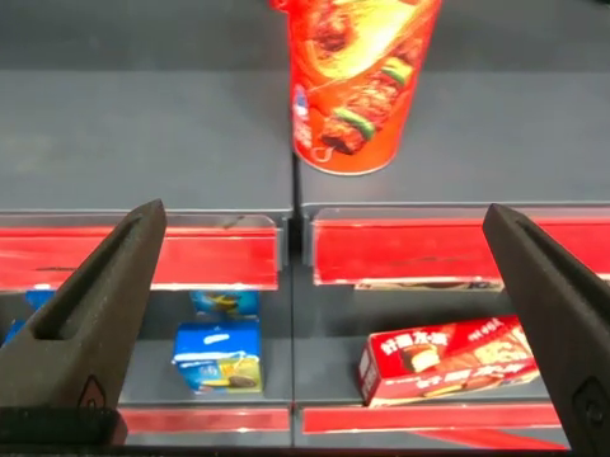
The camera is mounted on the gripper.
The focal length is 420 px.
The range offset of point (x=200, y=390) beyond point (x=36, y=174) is 31.4 centimetres.
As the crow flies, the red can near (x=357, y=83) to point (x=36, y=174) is 19.9 centimetres.
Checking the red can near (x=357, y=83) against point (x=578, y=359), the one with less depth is point (x=578, y=359).
